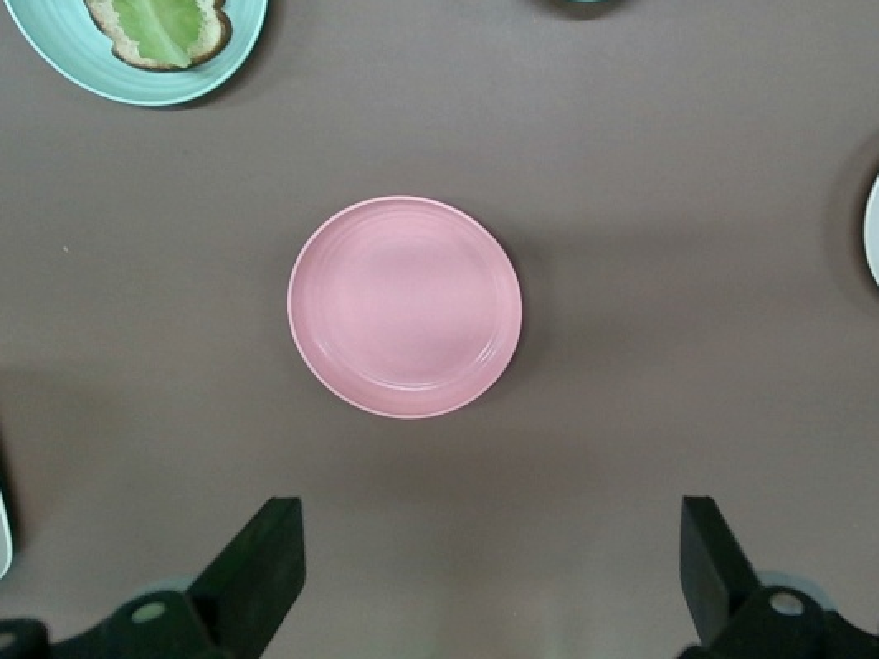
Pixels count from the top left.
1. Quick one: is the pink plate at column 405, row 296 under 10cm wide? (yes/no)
no
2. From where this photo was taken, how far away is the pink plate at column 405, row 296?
0.56m
